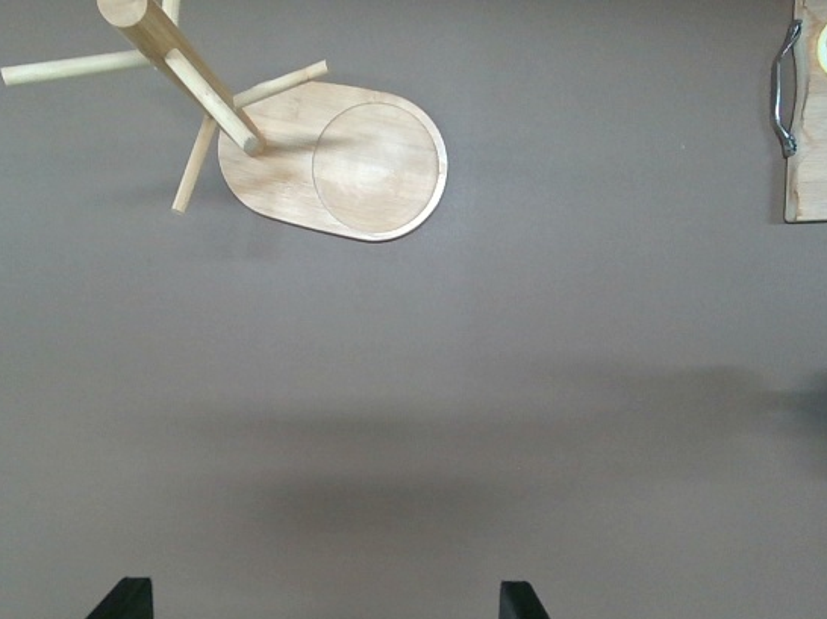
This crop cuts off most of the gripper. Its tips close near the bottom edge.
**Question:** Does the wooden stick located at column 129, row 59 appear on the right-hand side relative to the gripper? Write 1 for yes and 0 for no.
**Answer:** 0

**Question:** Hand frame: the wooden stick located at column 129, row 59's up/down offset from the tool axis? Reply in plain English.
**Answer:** I'd say 0.224 meters up.

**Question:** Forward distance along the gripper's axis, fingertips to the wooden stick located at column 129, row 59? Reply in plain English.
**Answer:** The wooden stick located at column 129, row 59 is 0.188 meters ahead.

